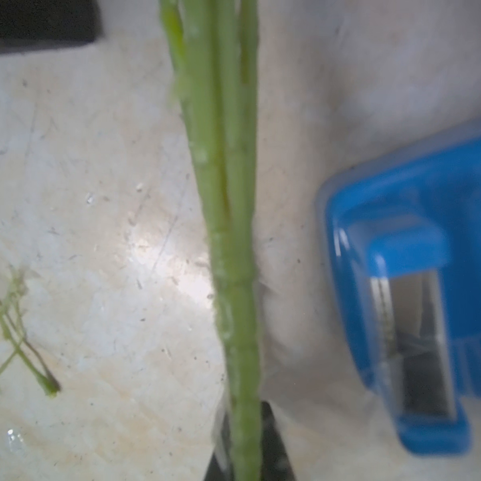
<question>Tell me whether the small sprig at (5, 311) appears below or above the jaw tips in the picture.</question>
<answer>Above</answer>
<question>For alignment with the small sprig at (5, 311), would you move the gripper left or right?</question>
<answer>Left</answer>
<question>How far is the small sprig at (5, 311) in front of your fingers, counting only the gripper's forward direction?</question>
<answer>0.035 metres</answer>
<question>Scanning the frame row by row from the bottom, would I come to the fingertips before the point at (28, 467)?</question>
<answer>No</answer>
